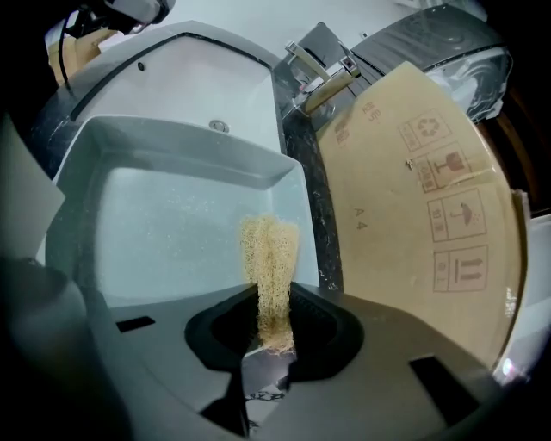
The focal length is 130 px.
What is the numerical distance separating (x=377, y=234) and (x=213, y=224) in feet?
0.713

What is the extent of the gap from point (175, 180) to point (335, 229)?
246 mm

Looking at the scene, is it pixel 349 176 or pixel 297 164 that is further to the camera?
pixel 349 176

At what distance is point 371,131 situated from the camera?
0.565 ft

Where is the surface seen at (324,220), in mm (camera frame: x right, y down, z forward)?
(81, 3, 216)

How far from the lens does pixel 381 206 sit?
0.534 ft

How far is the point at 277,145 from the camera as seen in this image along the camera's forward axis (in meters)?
0.206

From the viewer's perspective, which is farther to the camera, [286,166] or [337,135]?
[337,135]

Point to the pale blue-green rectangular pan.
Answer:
(155, 232)

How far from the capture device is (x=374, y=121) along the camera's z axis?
0.166 m

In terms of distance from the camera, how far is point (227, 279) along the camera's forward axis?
0.342 ft

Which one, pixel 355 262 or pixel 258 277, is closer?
pixel 258 277

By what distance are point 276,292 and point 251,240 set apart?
0.049 meters

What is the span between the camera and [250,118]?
1.048 feet

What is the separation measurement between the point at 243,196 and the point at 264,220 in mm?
35

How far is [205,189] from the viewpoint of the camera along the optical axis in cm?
10.6

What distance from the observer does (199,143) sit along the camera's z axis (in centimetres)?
8.7

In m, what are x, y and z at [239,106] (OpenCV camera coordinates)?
(-0.118, -0.359, 0.327)
